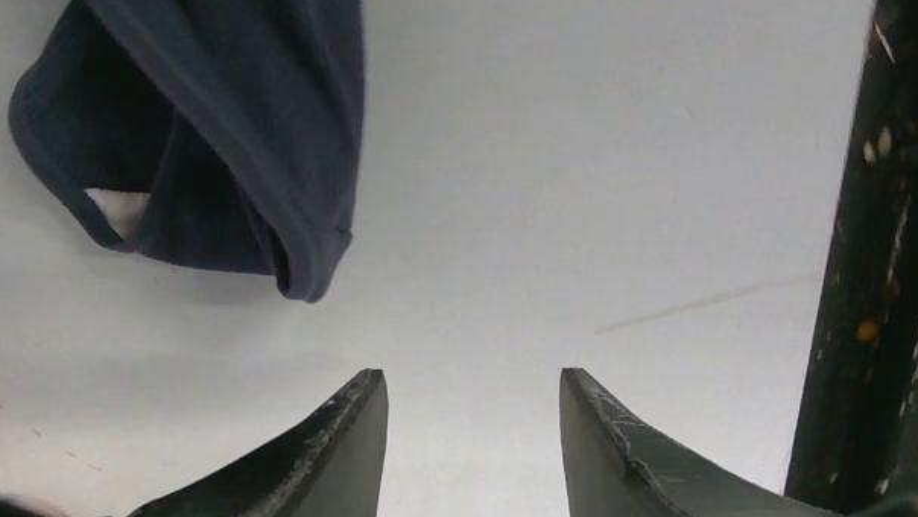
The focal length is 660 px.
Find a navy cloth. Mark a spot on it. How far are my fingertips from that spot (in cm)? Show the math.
Where the fingertips would meet: pixel (470, 386), depth ≈ 14.9 cm
Navy cloth: pixel (134, 99), depth ≈ 21.2 cm
Ahead = object depth - fingertip depth = 21.2 - 14.9 = 6.3 cm
Right of the fingertips ≈ -11.0 cm
Down from the fingertips ≈ -8.5 cm
Distance = √(ahead² + right² + down²) = √(6.3² + (-11.0)² + (-8.5)²) = 15.3 cm
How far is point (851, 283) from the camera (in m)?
0.218
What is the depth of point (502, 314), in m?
0.229
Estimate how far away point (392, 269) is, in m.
0.229
